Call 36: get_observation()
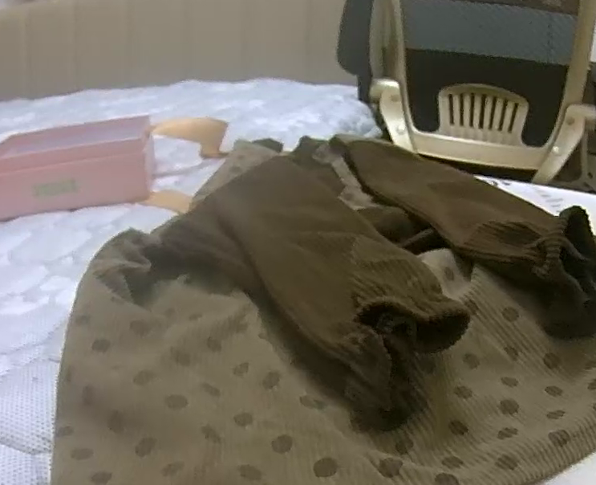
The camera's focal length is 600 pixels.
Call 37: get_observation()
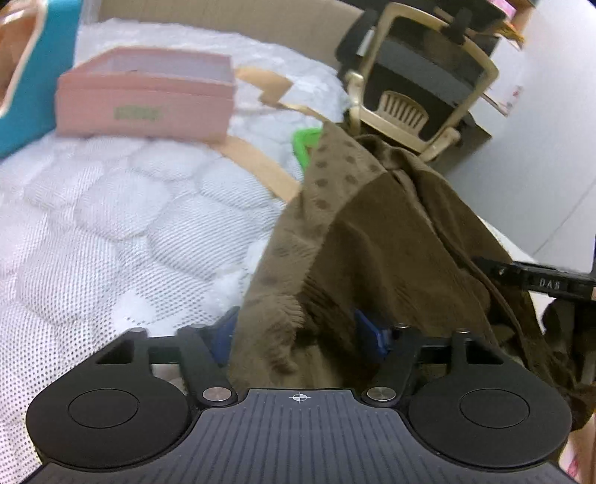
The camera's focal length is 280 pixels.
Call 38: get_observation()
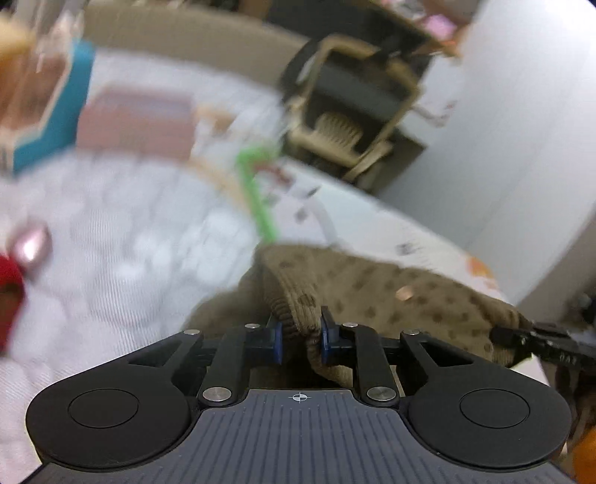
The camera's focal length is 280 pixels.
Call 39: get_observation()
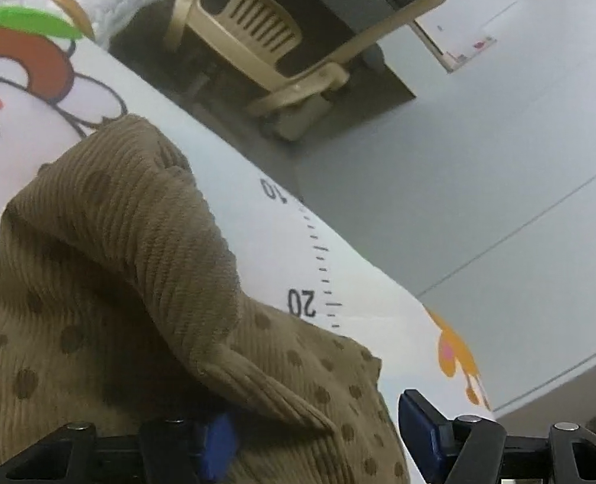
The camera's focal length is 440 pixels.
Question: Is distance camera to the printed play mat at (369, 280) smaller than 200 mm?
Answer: no

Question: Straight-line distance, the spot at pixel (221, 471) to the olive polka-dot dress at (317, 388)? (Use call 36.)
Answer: 70 mm

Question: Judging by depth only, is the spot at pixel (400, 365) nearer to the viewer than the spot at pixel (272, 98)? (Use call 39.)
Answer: yes

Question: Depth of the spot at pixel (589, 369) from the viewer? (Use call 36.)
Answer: 286 mm

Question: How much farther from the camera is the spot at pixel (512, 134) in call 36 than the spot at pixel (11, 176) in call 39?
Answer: 1048 mm

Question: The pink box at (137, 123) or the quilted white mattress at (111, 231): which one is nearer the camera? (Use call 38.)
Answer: the quilted white mattress

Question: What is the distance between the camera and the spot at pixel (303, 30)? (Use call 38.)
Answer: 1382 mm

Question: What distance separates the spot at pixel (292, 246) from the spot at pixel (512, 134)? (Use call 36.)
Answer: 1029 mm

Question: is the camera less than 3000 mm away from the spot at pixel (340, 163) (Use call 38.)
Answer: yes

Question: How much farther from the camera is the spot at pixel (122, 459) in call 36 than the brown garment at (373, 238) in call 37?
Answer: 58 mm

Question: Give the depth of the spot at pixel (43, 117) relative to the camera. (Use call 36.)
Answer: 1293 mm

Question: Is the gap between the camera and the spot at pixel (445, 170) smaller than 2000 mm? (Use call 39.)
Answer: yes

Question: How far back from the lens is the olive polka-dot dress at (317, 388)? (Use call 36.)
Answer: 271 mm

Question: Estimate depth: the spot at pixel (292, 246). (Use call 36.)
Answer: 359 mm

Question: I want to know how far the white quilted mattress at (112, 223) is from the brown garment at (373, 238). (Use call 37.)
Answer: 176 mm

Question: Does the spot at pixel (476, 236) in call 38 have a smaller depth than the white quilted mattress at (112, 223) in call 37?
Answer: no

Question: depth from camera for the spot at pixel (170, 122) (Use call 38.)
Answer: 368 mm

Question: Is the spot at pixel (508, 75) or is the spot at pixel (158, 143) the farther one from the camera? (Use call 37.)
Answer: the spot at pixel (508, 75)

